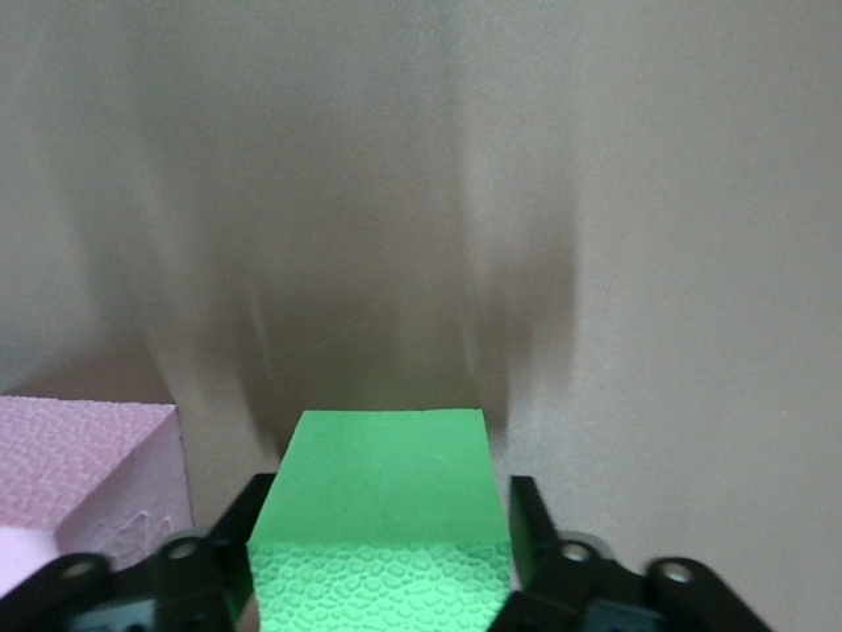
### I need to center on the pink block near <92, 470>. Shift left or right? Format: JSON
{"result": "left"}

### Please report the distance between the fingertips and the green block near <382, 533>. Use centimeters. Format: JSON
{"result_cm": 5.1}

